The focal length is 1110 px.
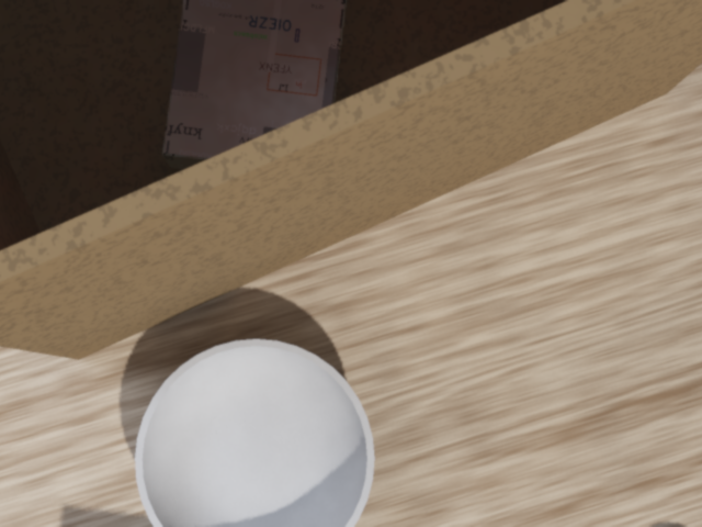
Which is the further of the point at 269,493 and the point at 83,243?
the point at 269,493

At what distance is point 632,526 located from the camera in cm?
49.8

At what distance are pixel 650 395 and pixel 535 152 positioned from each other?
4.87 inches

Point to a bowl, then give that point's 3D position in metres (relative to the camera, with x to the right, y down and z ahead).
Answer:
(255, 443), at (-0.043, 0.080, 0.493)

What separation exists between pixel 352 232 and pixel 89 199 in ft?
0.399

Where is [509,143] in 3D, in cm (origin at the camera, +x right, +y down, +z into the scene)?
(6.4, -4.9, 44.9)

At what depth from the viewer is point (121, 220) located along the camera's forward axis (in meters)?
0.286

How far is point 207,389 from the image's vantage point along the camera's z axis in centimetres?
49.0

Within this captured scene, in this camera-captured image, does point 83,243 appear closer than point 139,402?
Yes

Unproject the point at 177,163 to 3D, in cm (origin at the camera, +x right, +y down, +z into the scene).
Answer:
(-7.8, -4.5, 49.4)

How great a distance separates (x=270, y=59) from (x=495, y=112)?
151mm

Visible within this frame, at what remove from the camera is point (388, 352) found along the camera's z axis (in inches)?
19.85

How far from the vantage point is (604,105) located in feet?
1.536

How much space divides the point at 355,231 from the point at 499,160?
2.80 inches

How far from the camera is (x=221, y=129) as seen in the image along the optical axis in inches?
18.96

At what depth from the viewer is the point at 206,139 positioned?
48.1cm

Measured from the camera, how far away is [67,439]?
1.624 feet
